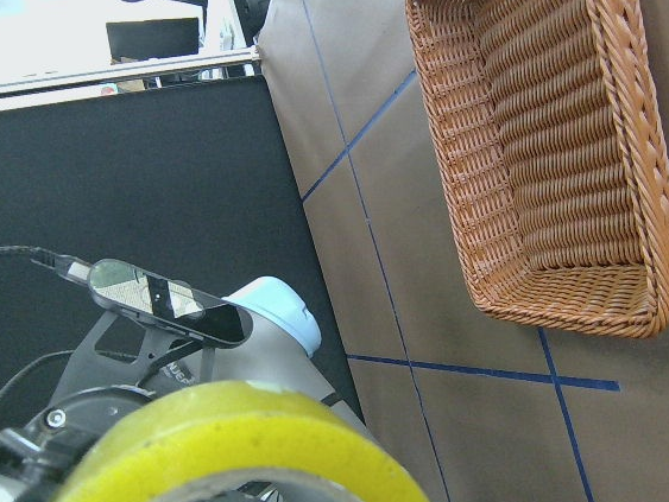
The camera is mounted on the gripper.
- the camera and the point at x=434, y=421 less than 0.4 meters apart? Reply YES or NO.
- NO
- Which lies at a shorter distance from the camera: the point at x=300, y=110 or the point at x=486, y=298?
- the point at x=486, y=298
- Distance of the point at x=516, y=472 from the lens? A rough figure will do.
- 0.70 meters
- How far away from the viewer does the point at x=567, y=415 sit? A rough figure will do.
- 0.58 meters
